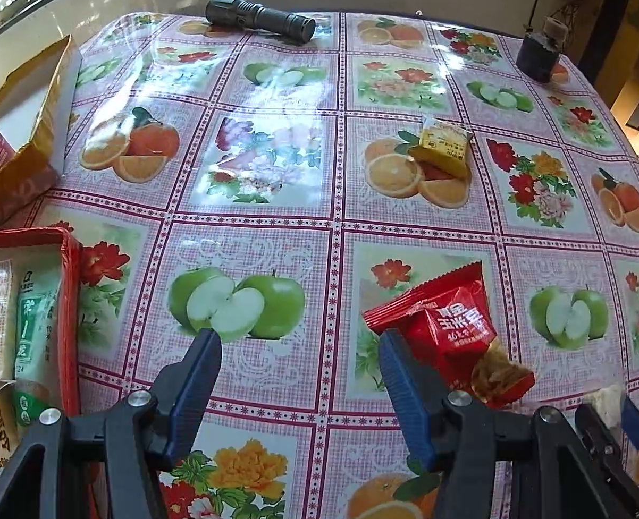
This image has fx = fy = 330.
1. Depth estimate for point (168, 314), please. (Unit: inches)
7.4 in.
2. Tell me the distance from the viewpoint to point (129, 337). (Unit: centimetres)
17.8 cm.
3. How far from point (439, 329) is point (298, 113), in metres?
0.215 m.
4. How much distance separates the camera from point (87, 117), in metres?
0.230 m.
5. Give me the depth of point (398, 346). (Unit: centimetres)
10.3 cm.
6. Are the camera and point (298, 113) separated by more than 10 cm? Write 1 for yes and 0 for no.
1
